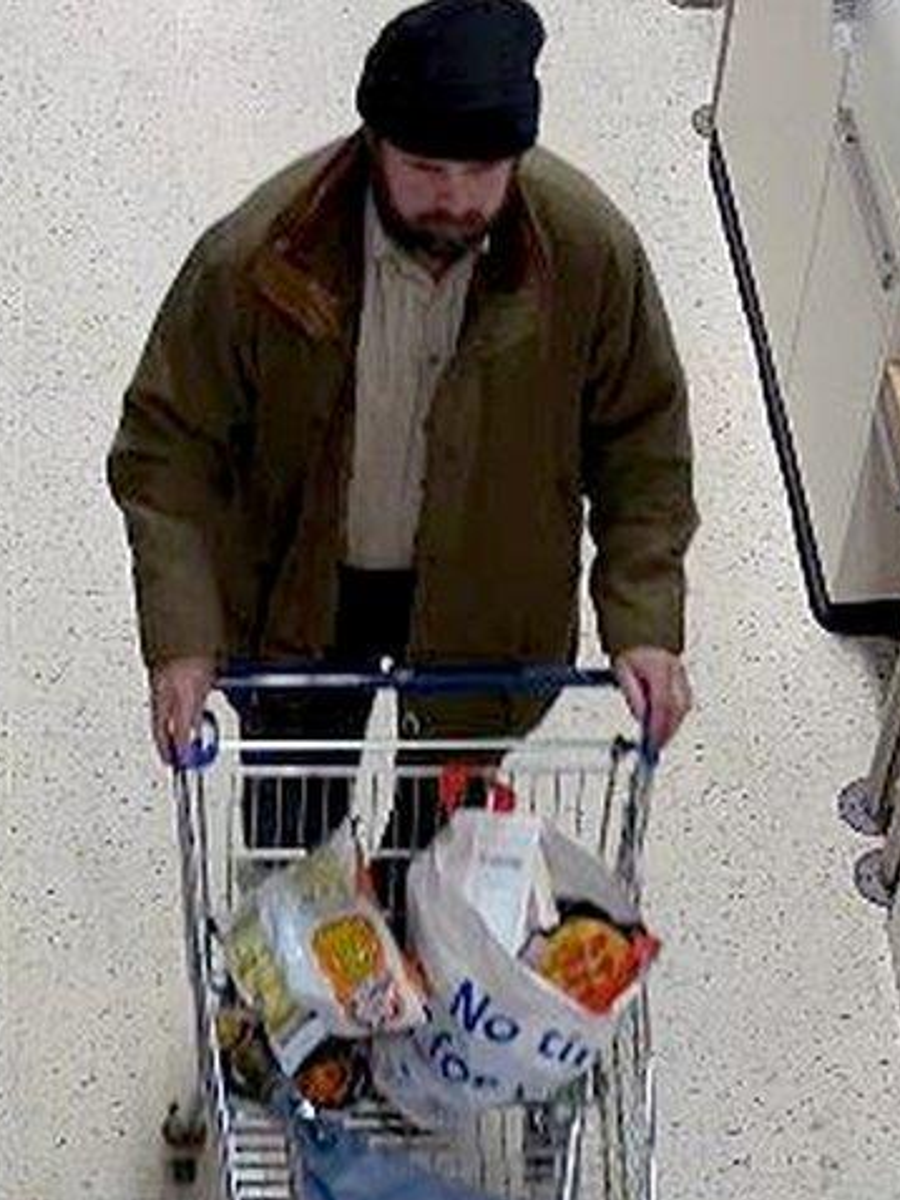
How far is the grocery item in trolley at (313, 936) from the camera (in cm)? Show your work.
Opposite edges: (334, 831), (416, 1026)
Actual size ≈ 23.5 cm
Size in the image = √((416 − 334)² + (1026 − 831)²) = 212 px
Focal length ≈ 3210 px
Distance = focal length × actual size / size in the image = 3210 × 23.5 / 212 = 355.8 cm
